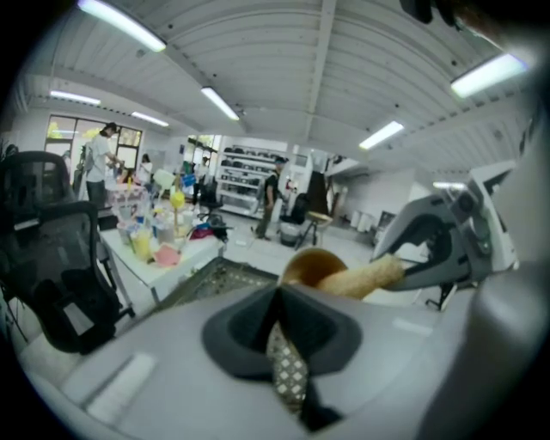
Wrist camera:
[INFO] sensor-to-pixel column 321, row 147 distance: 3.5 meters
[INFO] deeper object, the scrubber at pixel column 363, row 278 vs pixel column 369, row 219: pixel column 369, row 219
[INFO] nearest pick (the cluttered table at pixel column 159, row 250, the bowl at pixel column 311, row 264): the bowl
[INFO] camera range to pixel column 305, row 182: 4.1 meters
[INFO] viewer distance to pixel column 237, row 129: 3.7 meters
